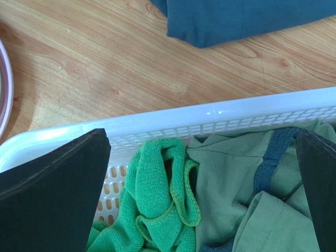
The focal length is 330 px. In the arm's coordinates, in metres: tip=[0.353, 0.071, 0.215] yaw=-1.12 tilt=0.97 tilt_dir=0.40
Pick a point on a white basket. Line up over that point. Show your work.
White basket: pixel (226, 119)
Spot straight below the gripper: (193, 132)
Offset right in the picture ≈ 0.024 m
Offset up in the picture ≈ 0.010 m
Picture right, in the arm's axes = (cos(yaw), sin(yaw)) = (cos(-1.12), sin(-1.12)) = (0.436, -0.900)
Picture up, in the arm's axes = (-sin(yaw), cos(yaw)) = (0.900, 0.436)
Move = offset right × picture right + offset up × picture up = 0.024 × (0.436, -0.900) + 0.010 × (0.900, 0.436) = (0.019, -0.017) m
New position = tip + move = (0.353, 0.071) + (0.019, -0.017) = (0.372, 0.054) m
Length of the move = √(0.019² + (-0.017)²) = 0.025 m
Already lined up (within 0.02 m)? 0.025 ≥ 0.02, so no
